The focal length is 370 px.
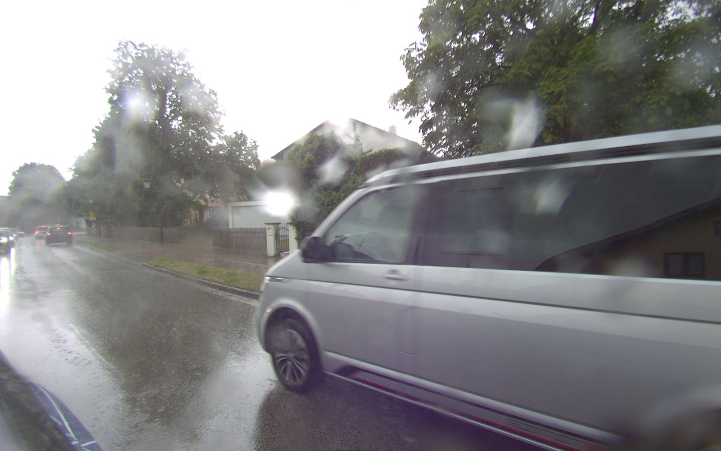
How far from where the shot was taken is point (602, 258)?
73.7 inches

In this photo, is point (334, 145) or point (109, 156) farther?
point (109, 156)

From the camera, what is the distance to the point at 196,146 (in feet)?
113

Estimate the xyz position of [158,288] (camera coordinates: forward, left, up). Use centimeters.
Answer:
(916, 481, -153)

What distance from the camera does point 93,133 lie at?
36817mm

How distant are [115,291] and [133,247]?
63.7 ft

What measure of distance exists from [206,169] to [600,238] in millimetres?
31422

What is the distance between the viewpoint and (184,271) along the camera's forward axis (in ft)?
39.8

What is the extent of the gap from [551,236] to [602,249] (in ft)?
0.77

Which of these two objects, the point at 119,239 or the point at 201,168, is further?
the point at 119,239

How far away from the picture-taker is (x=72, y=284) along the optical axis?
10549 millimetres

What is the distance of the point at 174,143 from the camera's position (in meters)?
28.8

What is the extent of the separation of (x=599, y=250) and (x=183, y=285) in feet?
34.0

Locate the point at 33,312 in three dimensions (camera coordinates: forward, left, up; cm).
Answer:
(693, 594, -158)

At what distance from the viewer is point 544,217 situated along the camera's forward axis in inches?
81.8

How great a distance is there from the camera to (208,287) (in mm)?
9765

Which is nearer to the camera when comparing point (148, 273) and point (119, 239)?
point (148, 273)

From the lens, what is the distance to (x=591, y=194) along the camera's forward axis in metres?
1.96

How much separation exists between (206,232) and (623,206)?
29.1m

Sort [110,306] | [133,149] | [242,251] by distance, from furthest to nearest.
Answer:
[133,149] > [242,251] > [110,306]

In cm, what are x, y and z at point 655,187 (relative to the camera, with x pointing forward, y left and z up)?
(176, -141, 17)

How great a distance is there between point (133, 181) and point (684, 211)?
3231cm

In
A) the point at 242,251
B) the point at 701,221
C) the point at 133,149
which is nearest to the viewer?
the point at 701,221
